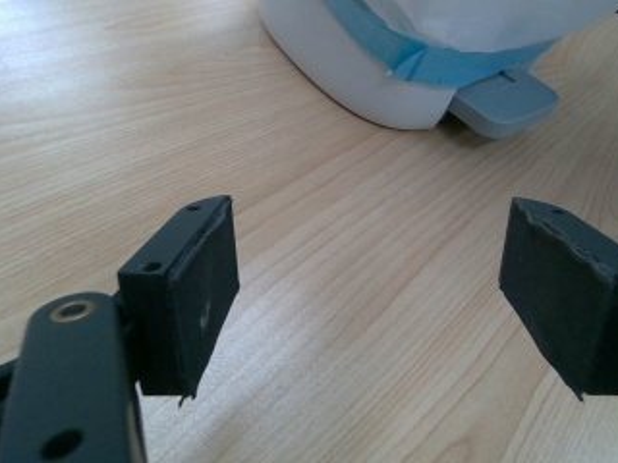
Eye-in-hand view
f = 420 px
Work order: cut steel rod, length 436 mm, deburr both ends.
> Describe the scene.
Two dark gripper fingers reach over a light surface with a wood-grain pattern. At the top is a rounded white object with a blue band and a grey tab sticking out near its base.
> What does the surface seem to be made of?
Wood or wood-look laminate
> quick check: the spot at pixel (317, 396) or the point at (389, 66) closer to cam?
The spot at pixel (317, 396)
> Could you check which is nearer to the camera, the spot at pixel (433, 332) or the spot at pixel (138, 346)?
The spot at pixel (138, 346)
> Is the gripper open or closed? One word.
Open
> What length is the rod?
436 mm
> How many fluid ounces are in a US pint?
16 fluid ounces
